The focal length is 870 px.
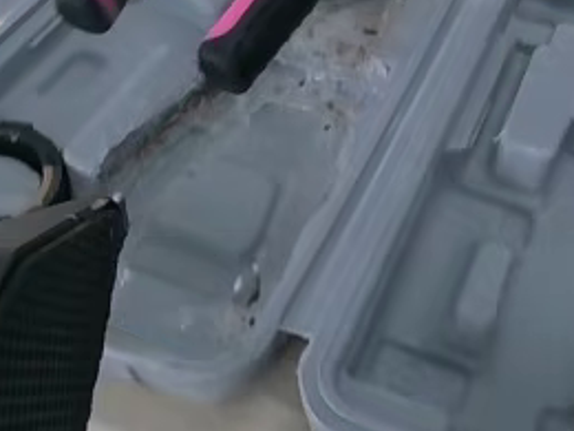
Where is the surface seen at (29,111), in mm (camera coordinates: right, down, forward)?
(-71, -29, 242)

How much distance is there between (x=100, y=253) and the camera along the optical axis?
0.312ft

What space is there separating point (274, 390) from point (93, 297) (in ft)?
0.352

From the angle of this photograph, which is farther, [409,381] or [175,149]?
[175,149]

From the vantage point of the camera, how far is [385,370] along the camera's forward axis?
188 mm

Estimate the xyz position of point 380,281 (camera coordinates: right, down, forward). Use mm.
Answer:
(21, 15, 200)

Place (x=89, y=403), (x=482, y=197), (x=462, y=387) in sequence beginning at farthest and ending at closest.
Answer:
(x=482, y=197) > (x=462, y=387) > (x=89, y=403)

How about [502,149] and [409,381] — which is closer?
[409,381]

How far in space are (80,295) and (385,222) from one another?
0.428 feet

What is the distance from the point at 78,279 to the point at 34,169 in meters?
0.150

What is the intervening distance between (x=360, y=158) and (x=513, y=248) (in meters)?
0.047

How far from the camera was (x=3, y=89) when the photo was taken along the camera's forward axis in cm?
24.5

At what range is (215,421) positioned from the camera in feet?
0.625

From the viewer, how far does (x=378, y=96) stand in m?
0.247

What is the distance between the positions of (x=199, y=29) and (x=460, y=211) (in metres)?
0.104

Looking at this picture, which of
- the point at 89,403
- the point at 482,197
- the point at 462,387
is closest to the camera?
the point at 89,403

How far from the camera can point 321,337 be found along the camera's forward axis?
0.630ft

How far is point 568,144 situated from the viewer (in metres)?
0.233

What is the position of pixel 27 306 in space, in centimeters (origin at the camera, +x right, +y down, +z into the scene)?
(-2.2, 0.8, 7.6)

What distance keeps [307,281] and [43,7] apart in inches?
5.05

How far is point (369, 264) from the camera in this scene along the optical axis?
0.203 meters

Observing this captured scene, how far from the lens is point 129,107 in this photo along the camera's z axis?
24.4 centimetres

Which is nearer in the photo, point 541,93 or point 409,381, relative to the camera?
point 409,381
